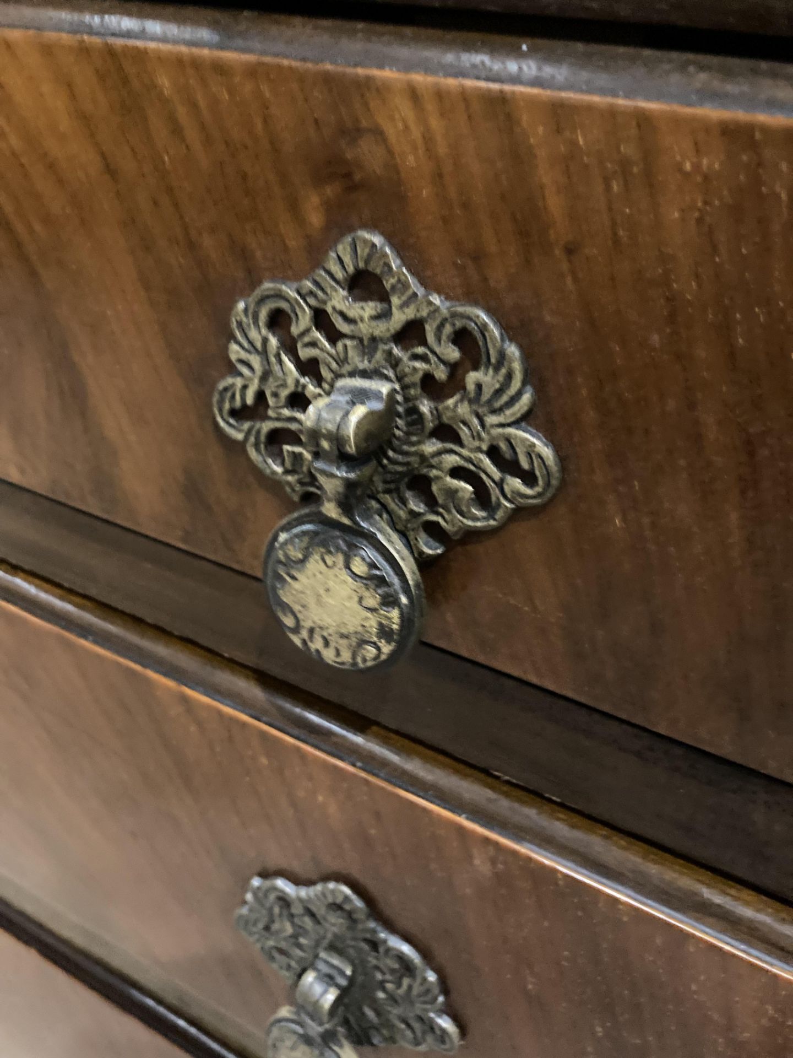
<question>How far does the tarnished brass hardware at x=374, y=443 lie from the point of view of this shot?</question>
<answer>about 17.3 cm</answer>
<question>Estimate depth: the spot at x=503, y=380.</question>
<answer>about 16.6 cm</answer>
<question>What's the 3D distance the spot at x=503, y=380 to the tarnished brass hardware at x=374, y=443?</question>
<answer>about 2.0 cm</answer>
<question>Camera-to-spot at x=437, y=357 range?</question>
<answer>about 16.9 cm</answer>
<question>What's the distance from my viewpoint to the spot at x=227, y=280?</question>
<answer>about 18.3 cm</answer>
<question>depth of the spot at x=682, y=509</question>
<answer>about 16.3 cm</answer>
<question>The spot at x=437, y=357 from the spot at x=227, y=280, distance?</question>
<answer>about 3.6 cm</answer>
